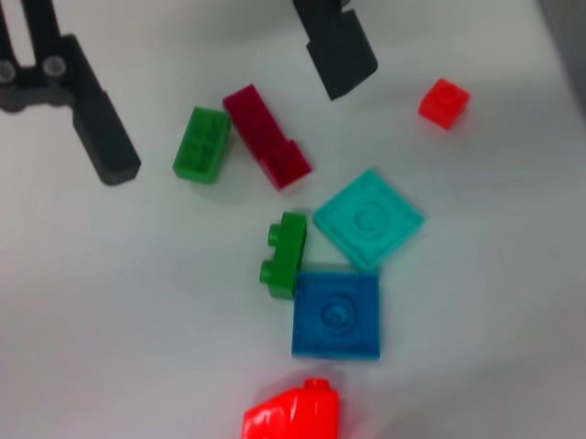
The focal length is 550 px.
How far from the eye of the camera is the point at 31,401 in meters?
0.206

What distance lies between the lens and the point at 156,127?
0.255 m

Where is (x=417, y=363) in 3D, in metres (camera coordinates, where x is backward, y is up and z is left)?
(-0.208, -0.053, -0.045)

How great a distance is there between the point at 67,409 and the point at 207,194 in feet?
0.324

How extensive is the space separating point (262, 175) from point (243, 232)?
2.8cm

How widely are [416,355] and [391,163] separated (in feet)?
0.274

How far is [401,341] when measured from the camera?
21.2 centimetres

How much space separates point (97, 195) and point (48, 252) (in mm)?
31

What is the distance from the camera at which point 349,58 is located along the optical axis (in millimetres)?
159

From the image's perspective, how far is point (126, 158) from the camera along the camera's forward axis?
0.131 metres

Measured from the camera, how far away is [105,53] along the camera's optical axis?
0.896ft

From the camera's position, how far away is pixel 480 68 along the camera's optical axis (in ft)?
0.860

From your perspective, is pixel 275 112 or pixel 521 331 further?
pixel 275 112

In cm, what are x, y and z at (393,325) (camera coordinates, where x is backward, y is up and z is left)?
(-21.4, -4.0, -3.7)

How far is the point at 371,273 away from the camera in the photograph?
0.726ft

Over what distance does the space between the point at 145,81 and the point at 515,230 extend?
0.180m

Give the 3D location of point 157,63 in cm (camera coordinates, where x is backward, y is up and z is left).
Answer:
(-27.0, 7.7, 6.8)

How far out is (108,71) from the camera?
26.9 cm

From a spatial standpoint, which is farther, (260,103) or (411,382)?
(260,103)
